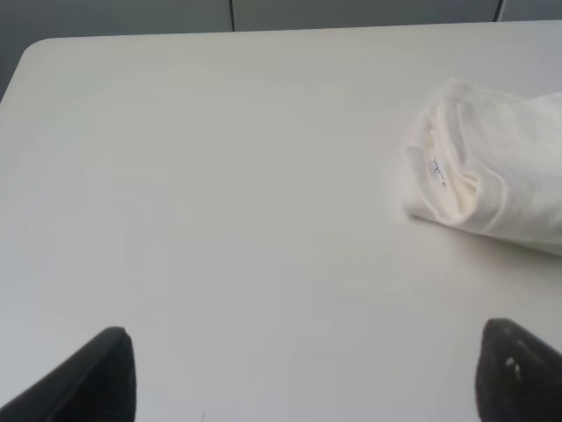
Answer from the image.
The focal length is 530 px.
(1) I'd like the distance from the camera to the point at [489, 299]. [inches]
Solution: Approx. 16.2 in.
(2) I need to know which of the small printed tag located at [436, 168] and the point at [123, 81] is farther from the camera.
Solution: The point at [123, 81].
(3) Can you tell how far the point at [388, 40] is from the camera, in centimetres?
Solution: Approx. 65.2 cm.
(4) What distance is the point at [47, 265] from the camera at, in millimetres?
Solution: Approx. 435 mm.
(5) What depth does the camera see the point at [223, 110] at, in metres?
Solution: Approx. 0.564 m.
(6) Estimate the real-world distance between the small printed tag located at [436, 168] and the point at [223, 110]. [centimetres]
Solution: Approx. 23.0 cm.
